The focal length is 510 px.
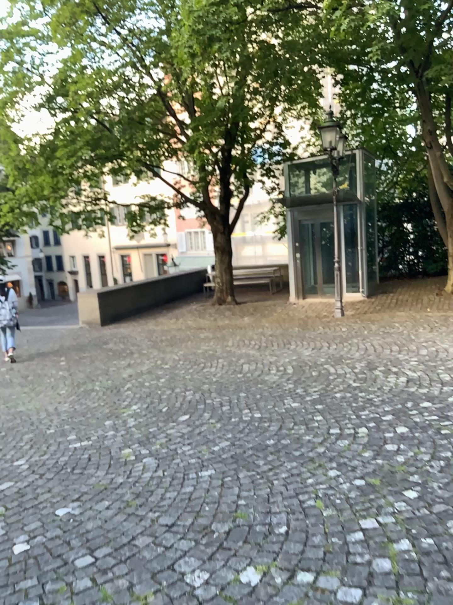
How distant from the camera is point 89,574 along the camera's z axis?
2.24 meters

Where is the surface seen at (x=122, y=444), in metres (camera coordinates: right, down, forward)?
(-0.80, 1.15, 3.92)

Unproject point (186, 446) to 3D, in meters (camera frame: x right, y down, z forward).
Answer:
(-0.29, 1.10, 3.69)

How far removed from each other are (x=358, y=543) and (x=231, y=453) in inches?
52.6

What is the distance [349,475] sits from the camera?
113 inches

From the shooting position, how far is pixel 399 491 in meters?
2.62

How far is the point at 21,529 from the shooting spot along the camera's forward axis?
274 cm

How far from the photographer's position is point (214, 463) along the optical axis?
10.8ft

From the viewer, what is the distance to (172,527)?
256 cm

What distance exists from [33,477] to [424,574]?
8.49ft

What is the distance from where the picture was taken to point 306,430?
12.1 feet

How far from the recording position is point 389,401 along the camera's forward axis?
406 centimetres

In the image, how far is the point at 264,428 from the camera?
12.6 ft

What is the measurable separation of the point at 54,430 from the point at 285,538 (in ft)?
9.26

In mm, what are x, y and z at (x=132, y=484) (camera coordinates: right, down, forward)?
(-583, 1177, 3158)
